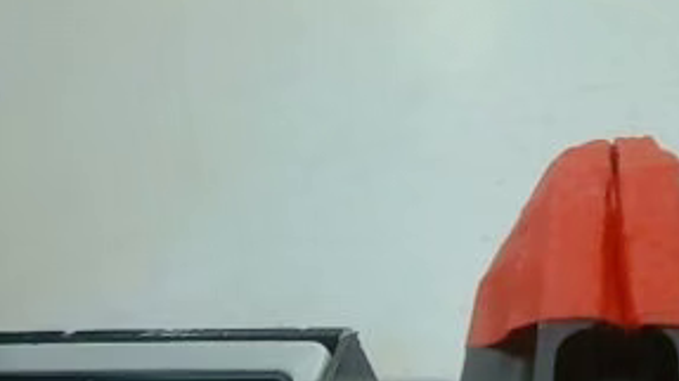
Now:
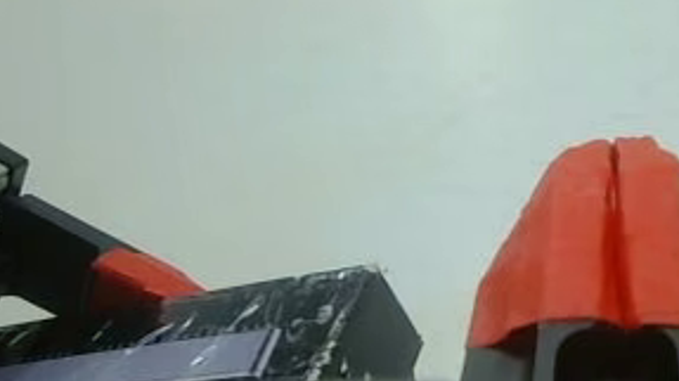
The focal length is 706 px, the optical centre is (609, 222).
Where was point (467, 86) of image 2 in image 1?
[455, 68]
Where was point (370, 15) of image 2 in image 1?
[355, 0]
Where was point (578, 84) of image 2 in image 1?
[568, 62]
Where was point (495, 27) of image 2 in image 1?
[483, 8]
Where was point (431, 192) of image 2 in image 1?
[422, 175]
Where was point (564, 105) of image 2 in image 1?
[554, 84]
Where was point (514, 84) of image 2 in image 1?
[503, 64]
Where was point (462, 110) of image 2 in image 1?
[451, 91]
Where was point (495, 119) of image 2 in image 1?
[485, 100]
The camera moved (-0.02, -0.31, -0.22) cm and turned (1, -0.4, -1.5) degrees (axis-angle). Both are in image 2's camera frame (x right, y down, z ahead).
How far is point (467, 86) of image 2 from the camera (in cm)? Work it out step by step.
Same point in image 1: (455, 68)
Lens distortion: small
Corrected for the turn = (455, 68) rotated by (-1, 0.4, 1.5) degrees = (465, 77)
Shift in y = 77 − 86 = -9 px, too small to triangulate
Estimated depth ≈ 27.8 cm
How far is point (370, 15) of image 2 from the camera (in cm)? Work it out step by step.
Same point in image 1: (355, 0)
Lens distortion: small
Corrected for the turn = (355, 0) rotated by (-1, 0.4, 1.5) degrees = (368, 8)
Shift in y = 8 − 15 = -7 px, too small to triangulate
Estimated depth ≈ 34.0 cm
